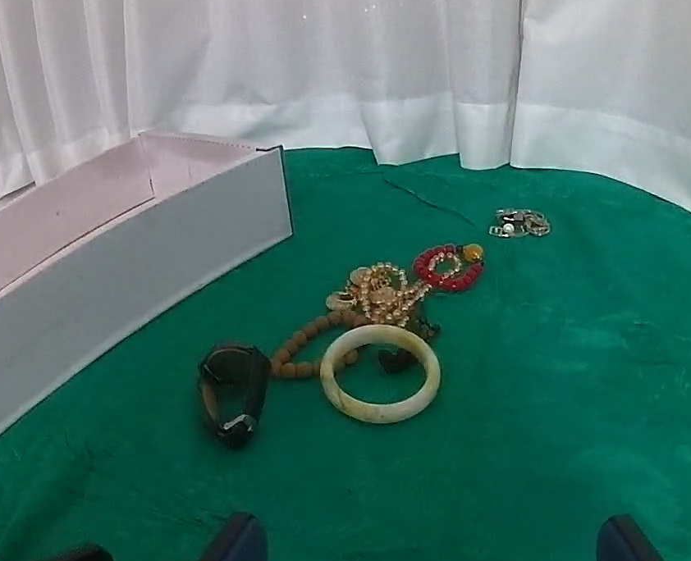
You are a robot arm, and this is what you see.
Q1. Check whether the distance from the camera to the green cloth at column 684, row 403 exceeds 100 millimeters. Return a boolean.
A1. True

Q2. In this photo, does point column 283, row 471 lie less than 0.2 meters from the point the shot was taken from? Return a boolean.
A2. False

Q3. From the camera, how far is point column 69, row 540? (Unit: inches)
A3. 9.7 inches

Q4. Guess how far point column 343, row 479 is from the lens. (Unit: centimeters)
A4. 26.7 centimeters

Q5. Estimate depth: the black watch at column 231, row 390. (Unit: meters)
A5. 0.341 meters

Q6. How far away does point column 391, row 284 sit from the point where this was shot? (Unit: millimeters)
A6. 436 millimeters

